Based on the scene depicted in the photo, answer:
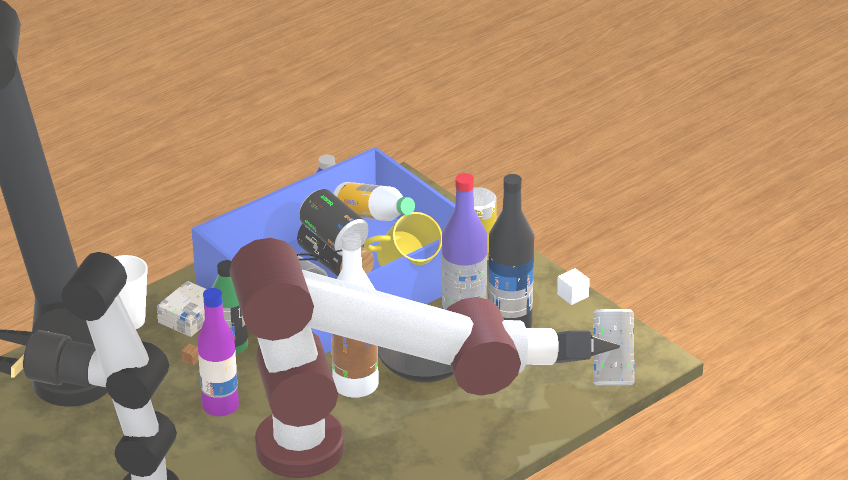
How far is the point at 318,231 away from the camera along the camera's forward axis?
4.195 m

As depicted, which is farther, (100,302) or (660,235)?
(660,235)

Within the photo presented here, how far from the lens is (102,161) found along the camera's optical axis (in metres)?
5.894

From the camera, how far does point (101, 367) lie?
12.023 feet

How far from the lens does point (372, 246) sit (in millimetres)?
4191

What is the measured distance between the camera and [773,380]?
17.091 ft

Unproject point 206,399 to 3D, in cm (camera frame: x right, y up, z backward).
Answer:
(-35.5, -26.0, -396.6)

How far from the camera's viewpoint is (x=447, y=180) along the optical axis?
229.11 inches

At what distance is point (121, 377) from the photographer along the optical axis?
363.8cm

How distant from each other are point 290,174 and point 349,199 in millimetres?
1632

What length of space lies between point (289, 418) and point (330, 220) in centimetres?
50.0

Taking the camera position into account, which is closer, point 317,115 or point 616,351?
point 616,351

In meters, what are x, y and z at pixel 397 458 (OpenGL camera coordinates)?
(-0.042, -0.350, -3.891)

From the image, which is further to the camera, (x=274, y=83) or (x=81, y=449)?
(x=274, y=83)

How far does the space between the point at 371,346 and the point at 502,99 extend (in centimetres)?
222.0

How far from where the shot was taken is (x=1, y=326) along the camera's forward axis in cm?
537.8

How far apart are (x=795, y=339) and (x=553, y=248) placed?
61.7 cm
